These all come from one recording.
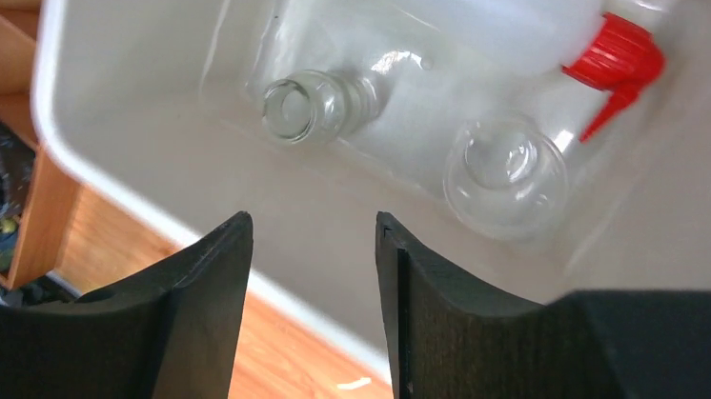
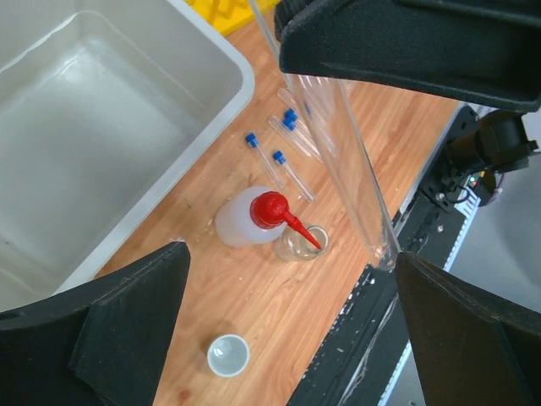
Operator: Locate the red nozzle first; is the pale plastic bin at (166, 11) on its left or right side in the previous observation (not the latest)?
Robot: Left.
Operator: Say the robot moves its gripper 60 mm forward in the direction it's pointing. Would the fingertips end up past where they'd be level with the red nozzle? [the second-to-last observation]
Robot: No.
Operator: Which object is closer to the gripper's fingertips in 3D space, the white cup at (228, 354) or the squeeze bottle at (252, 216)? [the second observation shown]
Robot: The squeeze bottle.
